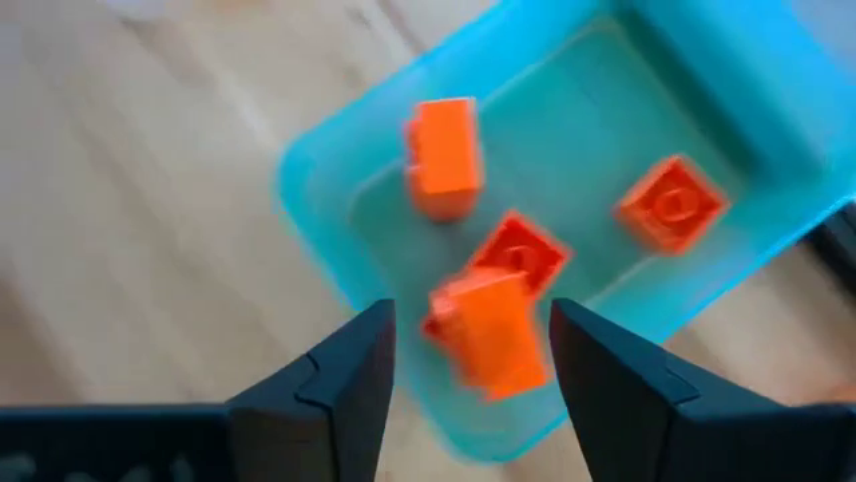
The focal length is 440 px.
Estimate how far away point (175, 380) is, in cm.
20.3
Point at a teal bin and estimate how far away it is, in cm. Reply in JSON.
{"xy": [613, 85], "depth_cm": 21.6}
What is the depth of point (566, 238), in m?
0.210
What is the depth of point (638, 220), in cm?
19.4
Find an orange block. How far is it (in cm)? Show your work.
Location: (673, 205)
Opposite edges: (643, 238), (702, 174)
Span in the image = sqrt((702 - 643)^2 + (238 - 174)^2) = 87 px
True span ≈ 3.7 cm
Depth = focal length * true span / span in the image = 440 * 3.7 / 87 = 18.7 cm
